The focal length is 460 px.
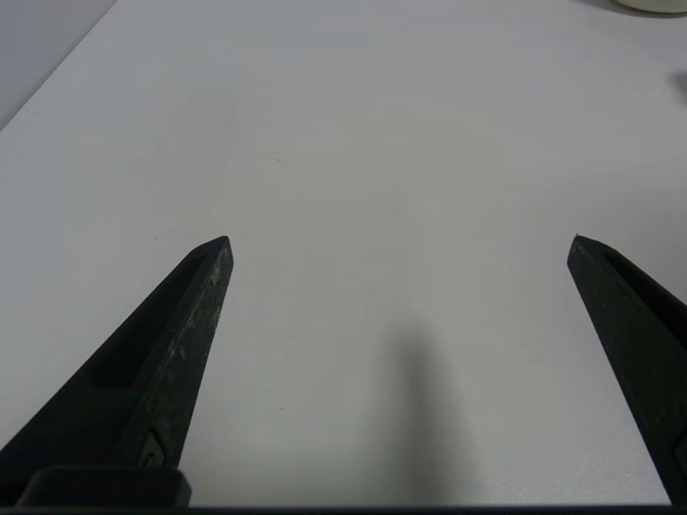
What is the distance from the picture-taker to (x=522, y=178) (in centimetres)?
30.9

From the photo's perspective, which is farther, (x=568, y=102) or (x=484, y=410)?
(x=568, y=102)

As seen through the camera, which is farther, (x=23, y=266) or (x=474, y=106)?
(x=474, y=106)

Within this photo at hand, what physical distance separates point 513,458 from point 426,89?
294 mm

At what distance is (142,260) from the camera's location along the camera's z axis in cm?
28.4

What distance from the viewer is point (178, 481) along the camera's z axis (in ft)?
0.236

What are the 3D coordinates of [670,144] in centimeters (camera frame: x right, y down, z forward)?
(23.7, -8.1, 32.2)

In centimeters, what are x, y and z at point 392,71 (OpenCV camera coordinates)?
(4.4, -16.3, 40.2)

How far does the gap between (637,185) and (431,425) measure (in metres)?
0.218

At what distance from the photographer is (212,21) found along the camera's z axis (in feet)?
1.563

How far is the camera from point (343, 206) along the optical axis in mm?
302

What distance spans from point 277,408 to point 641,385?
159mm

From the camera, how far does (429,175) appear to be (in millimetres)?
316

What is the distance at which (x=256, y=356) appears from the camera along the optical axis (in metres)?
0.238

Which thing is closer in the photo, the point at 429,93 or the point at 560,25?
the point at 429,93

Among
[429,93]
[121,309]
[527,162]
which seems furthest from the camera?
[429,93]

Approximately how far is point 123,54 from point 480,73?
1.095ft

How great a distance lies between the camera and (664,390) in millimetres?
95

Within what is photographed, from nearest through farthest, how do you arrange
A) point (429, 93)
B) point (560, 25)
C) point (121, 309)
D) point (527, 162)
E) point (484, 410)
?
point (484, 410) → point (121, 309) → point (527, 162) → point (429, 93) → point (560, 25)

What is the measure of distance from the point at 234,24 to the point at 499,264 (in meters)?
0.375

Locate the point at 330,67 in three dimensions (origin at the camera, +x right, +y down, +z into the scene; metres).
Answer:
(-0.011, -0.170, 0.412)

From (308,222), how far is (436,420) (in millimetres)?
144

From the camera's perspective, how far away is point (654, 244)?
0.870 feet
